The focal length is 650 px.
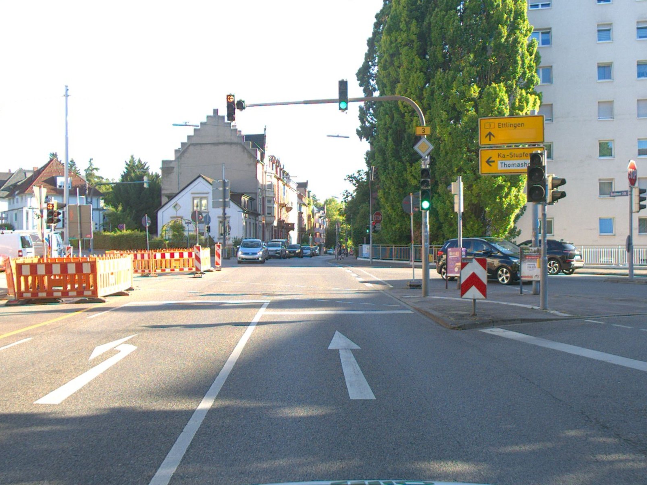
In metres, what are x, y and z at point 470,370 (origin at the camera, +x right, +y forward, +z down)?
(1.83, 8.05, 1.51)

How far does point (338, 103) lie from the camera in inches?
747

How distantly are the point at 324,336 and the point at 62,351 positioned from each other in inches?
156

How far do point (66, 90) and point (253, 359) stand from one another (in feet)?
112

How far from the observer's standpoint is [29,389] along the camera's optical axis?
7052mm

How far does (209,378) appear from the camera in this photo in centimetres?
757

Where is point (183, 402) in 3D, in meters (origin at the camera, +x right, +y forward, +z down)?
(-1.37, 6.48, 1.50)

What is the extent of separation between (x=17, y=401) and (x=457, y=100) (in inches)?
1508

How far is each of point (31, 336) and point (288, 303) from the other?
263 inches

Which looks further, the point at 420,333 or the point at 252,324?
the point at 252,324

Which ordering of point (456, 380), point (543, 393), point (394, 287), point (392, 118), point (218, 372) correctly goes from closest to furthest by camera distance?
point (543, 393) → point (456, 380) → point (218, 372) → point (394, 287) → point (392, 118)

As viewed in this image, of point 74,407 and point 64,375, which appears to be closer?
point 74,407

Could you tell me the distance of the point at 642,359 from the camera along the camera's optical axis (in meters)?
8.72

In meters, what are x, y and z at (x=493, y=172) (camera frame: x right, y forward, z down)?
(4.68, 17.84, -1.85)

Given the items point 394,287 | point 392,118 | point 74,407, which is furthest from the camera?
point 392,118

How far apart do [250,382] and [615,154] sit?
47.0 m

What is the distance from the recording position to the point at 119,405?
6.42 m

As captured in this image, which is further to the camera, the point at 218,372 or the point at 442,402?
the point at 218,372

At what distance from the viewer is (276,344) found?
1006 centimetres

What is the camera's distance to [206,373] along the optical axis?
794cm

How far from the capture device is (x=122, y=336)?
1098cm

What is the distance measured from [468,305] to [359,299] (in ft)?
12.2

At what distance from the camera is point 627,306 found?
48.6ft
